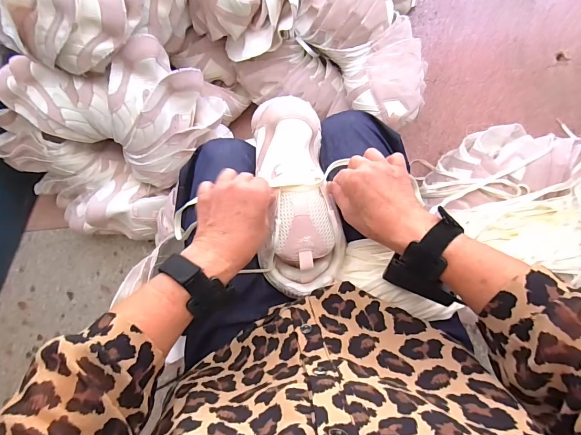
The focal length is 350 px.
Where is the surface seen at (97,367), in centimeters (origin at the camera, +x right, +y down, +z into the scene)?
(-13.5, 10.5, 24.7)

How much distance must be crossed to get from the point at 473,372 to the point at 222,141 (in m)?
0.39

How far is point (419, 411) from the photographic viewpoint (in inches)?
8.58

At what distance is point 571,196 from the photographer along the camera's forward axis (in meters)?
0.70

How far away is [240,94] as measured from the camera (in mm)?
851

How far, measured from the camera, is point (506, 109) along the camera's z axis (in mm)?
839

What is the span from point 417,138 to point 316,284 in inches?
23.28

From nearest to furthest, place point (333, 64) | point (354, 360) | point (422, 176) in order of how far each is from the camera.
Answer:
1. point (354, 360)
2. point (333, 64)
3. point (422, 176)

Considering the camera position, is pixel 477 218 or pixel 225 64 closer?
pixel 477 218

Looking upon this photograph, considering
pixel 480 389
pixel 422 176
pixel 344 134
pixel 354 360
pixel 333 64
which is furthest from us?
pixel 422 176

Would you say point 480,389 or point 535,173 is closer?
point 480,389

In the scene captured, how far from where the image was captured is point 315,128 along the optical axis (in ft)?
1.44

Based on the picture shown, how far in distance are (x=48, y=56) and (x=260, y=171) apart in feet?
1.58

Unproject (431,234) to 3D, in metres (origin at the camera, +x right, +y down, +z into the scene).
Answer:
(0.122, 0.014, 0.301)

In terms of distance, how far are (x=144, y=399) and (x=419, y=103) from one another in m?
0.66

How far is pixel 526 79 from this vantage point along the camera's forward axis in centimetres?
83.7

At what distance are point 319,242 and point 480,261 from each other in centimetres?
17.6

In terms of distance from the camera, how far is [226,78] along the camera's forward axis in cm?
82.3

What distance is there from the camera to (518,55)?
0.84 m

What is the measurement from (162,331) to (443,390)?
220mm

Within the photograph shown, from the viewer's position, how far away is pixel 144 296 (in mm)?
283

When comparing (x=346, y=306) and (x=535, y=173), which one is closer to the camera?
(x=346, y=306)

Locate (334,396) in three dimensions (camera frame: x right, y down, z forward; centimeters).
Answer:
(3.0, 12.2, 23.9)
